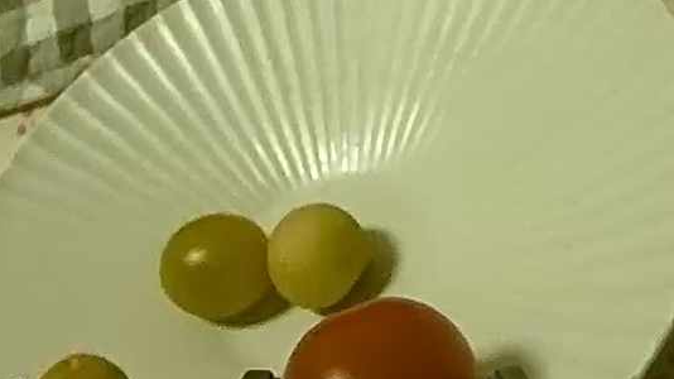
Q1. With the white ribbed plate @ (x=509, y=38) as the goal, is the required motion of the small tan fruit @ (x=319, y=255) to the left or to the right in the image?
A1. right

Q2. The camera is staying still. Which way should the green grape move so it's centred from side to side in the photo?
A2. right

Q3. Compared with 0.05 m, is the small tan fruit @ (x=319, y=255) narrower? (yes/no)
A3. yes

